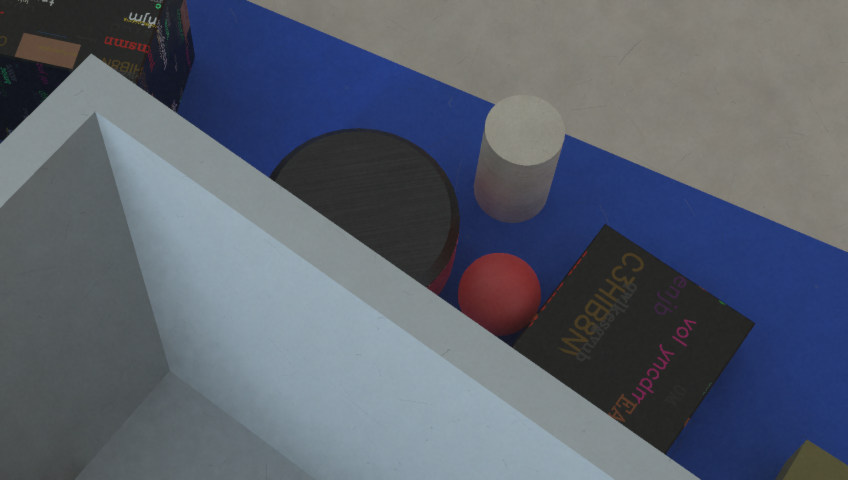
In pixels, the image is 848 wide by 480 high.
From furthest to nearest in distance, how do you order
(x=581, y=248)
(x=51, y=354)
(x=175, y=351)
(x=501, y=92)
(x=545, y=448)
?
(x=501, y=92) → (x=581, y=248) → (x=175, y=351) → (x=51, y=354) → (x=545, y=448)

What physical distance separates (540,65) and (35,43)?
1077mm

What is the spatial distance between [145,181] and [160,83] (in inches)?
7.70

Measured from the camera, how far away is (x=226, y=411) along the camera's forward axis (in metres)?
0.618

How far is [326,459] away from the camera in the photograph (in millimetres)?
573

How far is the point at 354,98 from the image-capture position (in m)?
0.690

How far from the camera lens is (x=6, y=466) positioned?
1.749 feet

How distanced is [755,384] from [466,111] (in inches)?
7.06

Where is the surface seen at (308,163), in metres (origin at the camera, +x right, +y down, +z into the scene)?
(-0.049, -0.032, 0.635)

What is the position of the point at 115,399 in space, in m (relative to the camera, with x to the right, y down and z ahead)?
(-0.122, 0.063, 0.590)

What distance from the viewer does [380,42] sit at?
5.373 ft

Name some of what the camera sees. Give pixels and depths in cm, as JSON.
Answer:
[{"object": "box", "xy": [634, 337], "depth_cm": 61.6}]

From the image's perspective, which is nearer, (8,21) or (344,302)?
(344,302)

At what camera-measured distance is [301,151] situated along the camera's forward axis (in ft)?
2.091

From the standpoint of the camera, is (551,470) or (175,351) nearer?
(551,470)

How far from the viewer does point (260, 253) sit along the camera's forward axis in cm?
43.4

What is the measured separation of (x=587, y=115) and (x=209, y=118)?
38.35 inches

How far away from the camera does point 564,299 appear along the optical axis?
62.2 centimetres
